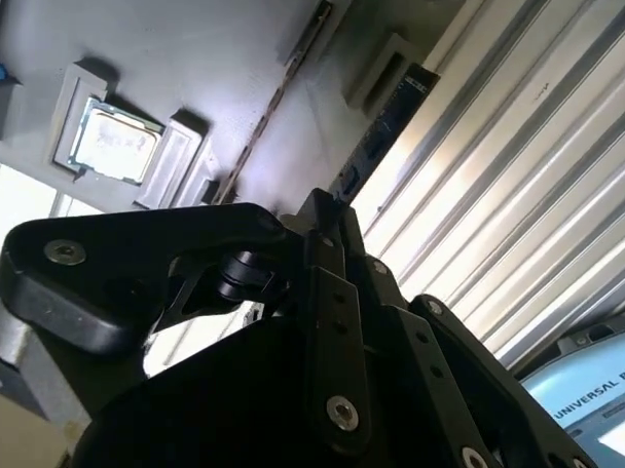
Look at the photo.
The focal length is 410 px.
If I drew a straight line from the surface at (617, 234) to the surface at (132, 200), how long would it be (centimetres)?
Estimated: 28.3 cm.
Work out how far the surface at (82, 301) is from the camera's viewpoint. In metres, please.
Close to 0.065 m.
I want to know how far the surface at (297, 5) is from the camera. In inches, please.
6.9 in, roughly.
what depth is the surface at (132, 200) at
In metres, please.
I'd say 0.220 m.
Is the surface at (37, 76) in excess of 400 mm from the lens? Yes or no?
No.
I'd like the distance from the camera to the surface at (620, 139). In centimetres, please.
The surface at (620, 139) sits about 21.3 cm away.
